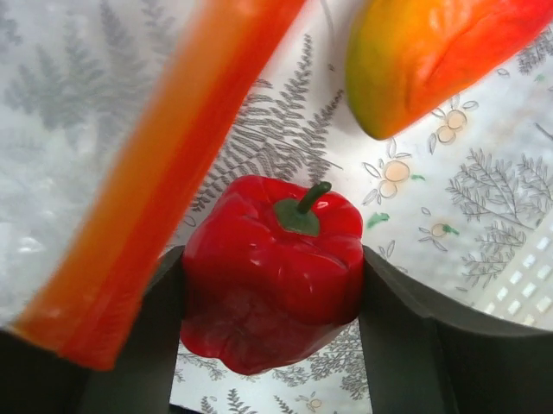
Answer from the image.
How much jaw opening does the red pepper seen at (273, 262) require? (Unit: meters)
About 0.062m.

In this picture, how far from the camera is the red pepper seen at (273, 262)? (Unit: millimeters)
Around 109mm.

